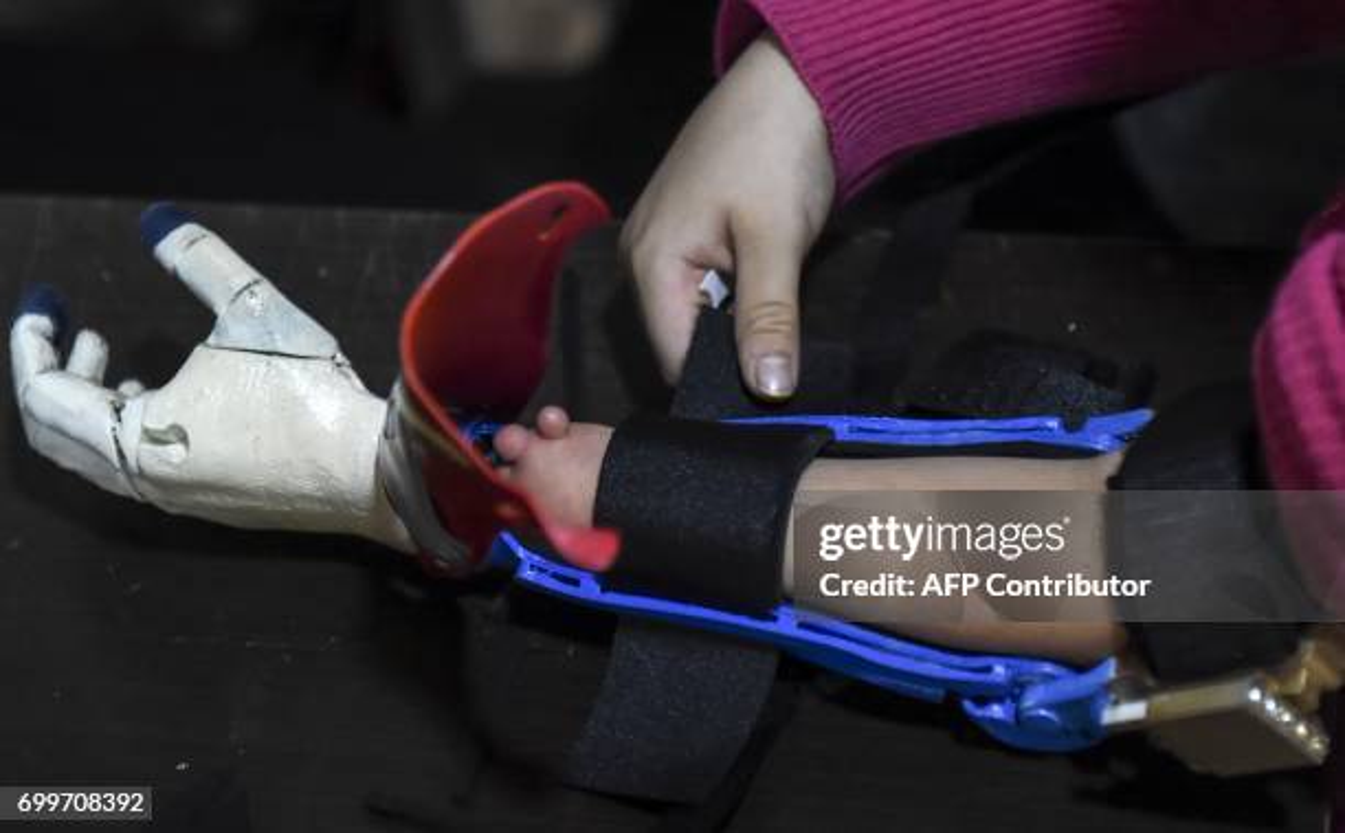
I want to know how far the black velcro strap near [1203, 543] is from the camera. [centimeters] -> About 64.3 cm
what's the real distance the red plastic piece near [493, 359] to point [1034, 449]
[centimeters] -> About 17.1 cm
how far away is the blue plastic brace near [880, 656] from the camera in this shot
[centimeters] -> About 68.2 cm
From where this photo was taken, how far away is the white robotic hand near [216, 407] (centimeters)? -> About 70.9 cm
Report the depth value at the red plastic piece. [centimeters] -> About 68.8 cm
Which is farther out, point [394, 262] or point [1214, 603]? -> Point [394, 262]
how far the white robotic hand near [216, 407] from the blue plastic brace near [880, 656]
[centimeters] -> About 22.6 cm
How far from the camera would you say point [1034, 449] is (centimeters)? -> About 69.0 cm
